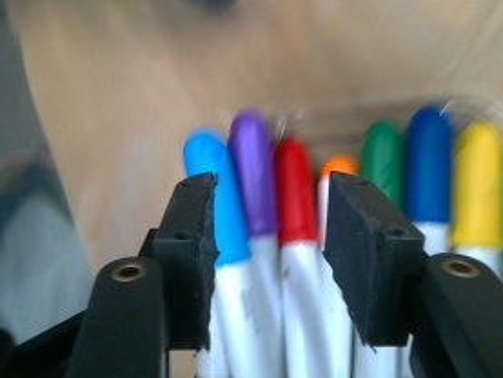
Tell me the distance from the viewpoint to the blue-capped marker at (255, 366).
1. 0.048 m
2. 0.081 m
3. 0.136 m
3
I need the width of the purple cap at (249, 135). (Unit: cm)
1.3 cm
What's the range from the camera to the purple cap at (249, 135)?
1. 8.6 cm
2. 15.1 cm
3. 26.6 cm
2
